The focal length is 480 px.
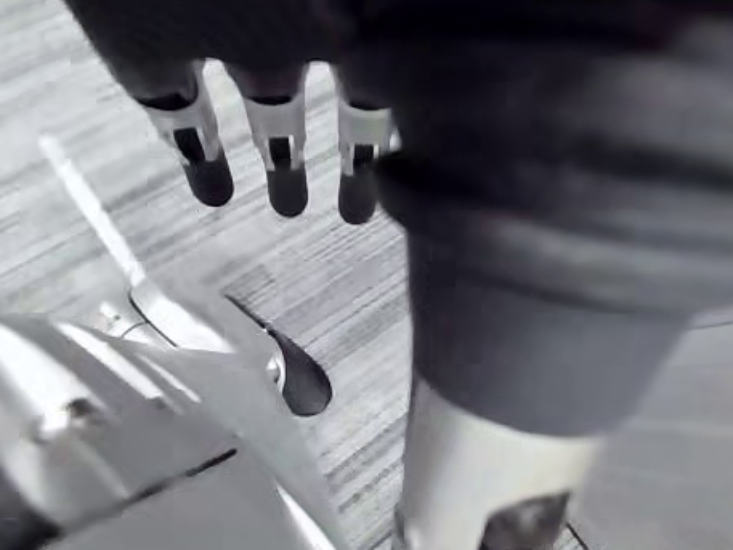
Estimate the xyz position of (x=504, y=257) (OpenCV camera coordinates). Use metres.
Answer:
(0.018, -0.002, 0.065)

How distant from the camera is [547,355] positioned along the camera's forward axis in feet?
0.250

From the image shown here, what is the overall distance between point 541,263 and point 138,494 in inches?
4.36

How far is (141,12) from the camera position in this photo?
69 millimetres

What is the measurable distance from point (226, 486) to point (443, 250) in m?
0.117

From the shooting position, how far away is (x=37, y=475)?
0.104 metres

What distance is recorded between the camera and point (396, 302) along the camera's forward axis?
0.643m

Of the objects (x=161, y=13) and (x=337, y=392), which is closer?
(x=161, y=13)

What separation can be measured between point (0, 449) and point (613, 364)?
12.5cm

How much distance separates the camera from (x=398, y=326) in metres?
0.637

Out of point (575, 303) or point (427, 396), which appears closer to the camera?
point (575, 303)

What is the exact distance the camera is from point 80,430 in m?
0.118

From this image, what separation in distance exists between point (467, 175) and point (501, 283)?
0.017 metres

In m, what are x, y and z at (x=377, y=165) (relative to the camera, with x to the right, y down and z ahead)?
(0.002, -0.017, 0.079)

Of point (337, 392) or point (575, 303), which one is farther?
point (337, 392)

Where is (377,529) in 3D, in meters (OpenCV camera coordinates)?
(0.013, 0.312, 0.580)

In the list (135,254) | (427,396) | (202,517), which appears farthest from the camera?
(135,254)

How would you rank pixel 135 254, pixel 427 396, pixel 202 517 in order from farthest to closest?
pixel 135 254, pixel 202 517, pixel 427 396

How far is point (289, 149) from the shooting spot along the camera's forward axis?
0.540 ft

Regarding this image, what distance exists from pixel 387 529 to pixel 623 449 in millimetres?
290

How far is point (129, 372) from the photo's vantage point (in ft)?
0.502

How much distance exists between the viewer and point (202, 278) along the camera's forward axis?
0.578 meters
